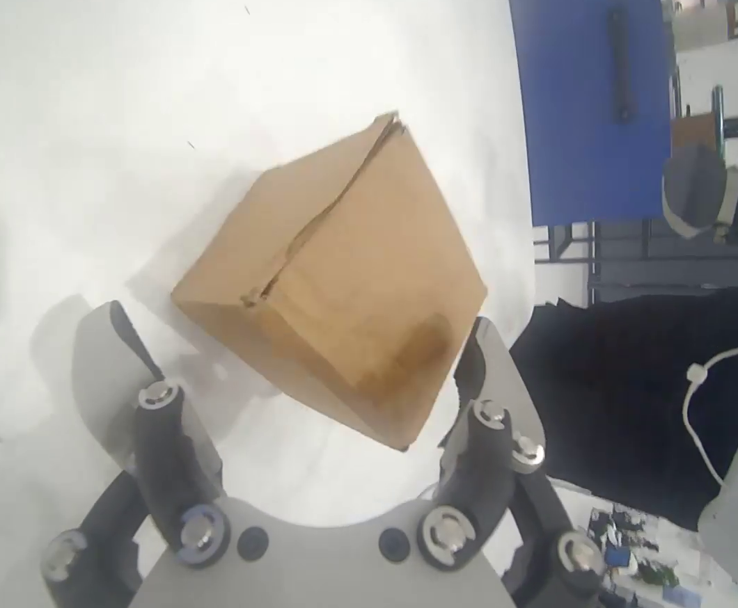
* **which nearer the spot at pixel (x=620, y=35) or the spot at pixel (x=63, y=544):** spot at pixel (x=63, y=544)
* **Euclidean distance the spot at pixel (x=121, y=34) to the spot at pixel (x=620, y=35) (inches):** 22
* **3D dist the spot at pixel (x=214, y=40) to the spot at pixel (x=63, y=544) (inches):** 7
* **depth of the spot at pixel (x=214, y=40) (inches):** 6
* **camera range to the spot at pixel (x=463, y=26) (inches):** 13
